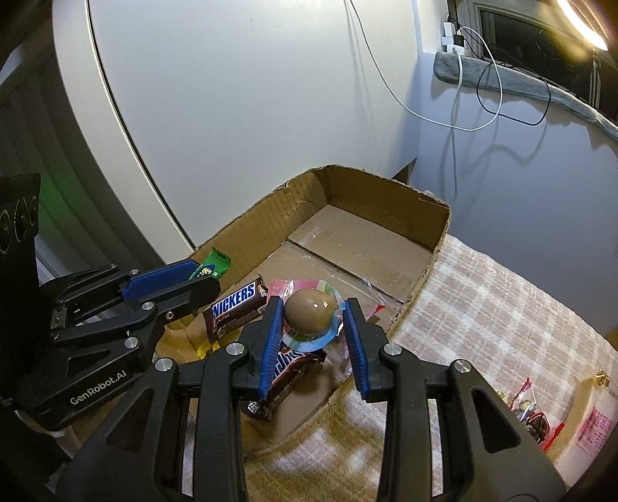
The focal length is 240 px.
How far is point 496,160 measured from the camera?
0.43 meters

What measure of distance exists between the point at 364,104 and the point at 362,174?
0.721 feet

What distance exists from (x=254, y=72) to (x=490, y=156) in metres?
0.57

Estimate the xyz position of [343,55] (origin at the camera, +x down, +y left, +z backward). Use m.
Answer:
(-0.296, -0.052, -0.286)

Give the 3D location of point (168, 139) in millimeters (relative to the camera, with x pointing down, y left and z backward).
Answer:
(-107, 145, -194)

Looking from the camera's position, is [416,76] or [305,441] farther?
[416,76]

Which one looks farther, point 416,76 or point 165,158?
point 416,76

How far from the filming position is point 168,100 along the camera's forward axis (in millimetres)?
173

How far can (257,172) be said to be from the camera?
298mm

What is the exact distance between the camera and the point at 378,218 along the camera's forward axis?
269 mm

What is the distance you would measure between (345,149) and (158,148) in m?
0.31

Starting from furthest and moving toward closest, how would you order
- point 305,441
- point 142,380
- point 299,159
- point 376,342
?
point 299,159
point 305,441
point 376,342
point 142,380

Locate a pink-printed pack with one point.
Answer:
(591, 429)

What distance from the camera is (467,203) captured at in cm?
58.1

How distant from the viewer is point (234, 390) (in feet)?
0.20

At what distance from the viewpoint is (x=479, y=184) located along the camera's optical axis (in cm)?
51.7

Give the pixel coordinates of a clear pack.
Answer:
(309,311)

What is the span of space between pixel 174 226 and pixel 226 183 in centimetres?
8.2

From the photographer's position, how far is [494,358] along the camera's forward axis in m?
0.14
